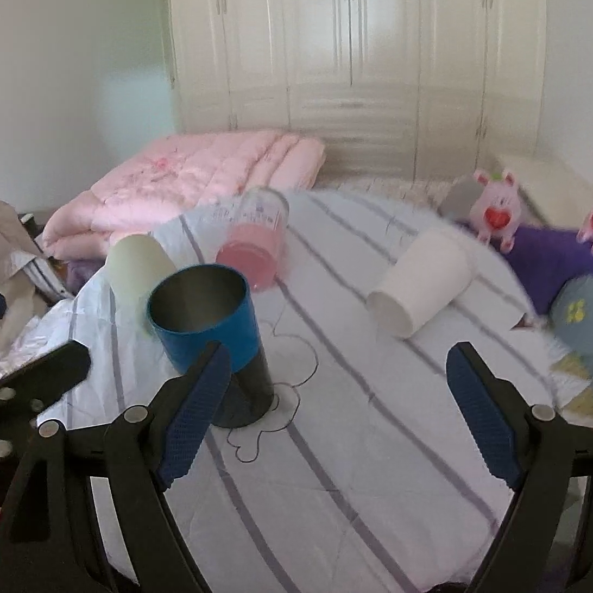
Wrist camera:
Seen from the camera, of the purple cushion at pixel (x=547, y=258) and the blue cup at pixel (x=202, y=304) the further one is the purple cushion.
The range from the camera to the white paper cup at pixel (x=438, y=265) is 11 inches.
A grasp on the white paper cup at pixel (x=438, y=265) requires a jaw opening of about 2 inches.
